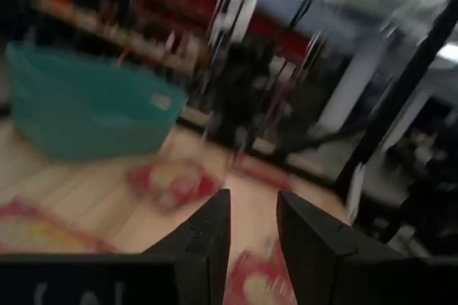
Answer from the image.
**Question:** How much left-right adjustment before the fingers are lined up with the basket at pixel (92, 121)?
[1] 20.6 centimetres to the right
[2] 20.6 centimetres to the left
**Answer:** 2

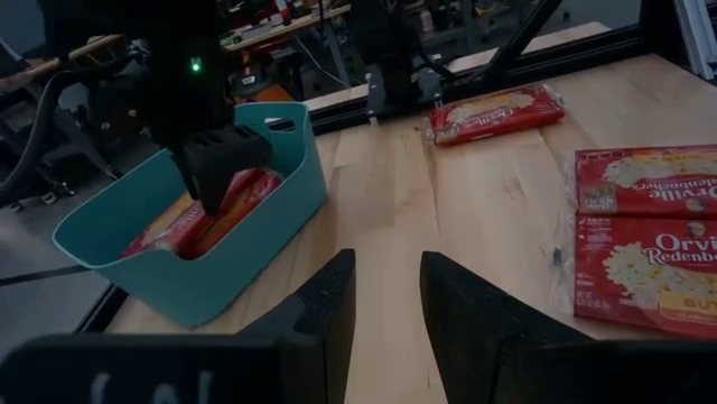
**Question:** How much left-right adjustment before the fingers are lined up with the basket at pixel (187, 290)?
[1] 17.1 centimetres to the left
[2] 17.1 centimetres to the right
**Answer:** 1

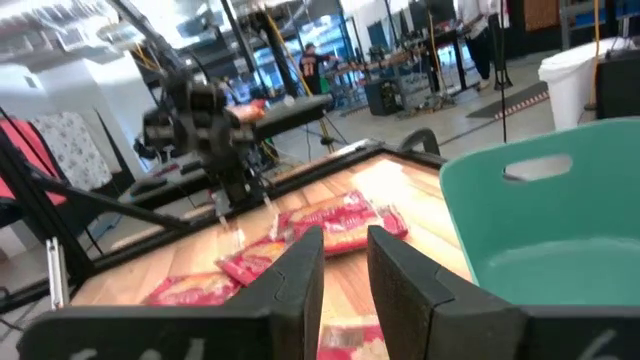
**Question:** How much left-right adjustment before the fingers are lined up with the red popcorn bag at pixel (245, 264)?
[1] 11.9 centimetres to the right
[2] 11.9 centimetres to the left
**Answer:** 2

